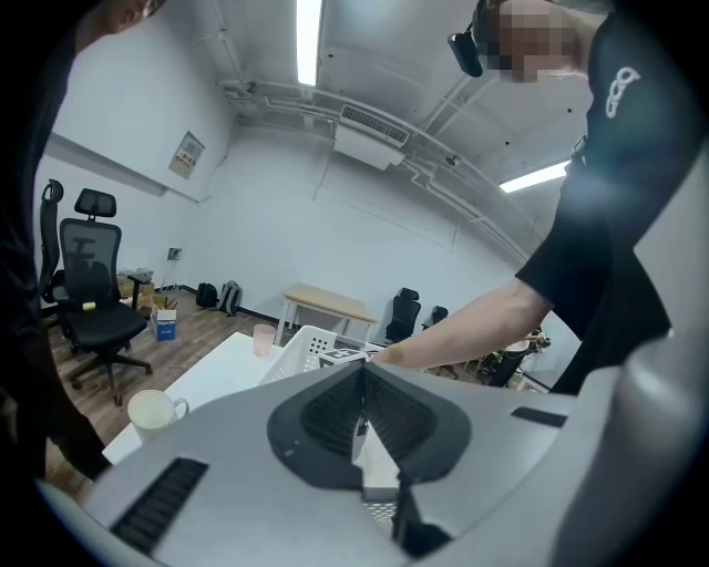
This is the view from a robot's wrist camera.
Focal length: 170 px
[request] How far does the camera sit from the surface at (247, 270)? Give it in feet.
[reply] 7.4 feet
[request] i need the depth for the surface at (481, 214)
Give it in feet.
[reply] 7.4 feet
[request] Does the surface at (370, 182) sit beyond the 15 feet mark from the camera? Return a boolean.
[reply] False
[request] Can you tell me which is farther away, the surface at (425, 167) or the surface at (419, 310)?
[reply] The surface at (419, 310)
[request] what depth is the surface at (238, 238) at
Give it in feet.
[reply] 7.1 feet
